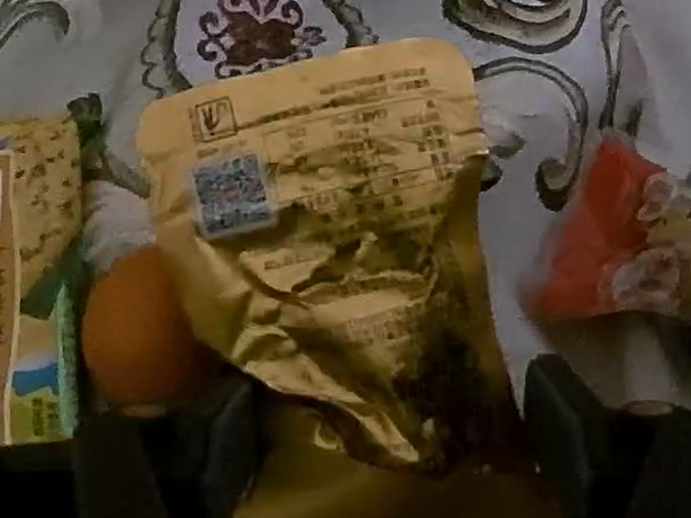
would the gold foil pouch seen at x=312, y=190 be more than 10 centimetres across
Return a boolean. false
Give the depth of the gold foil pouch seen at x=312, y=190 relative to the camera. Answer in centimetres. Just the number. 14.3
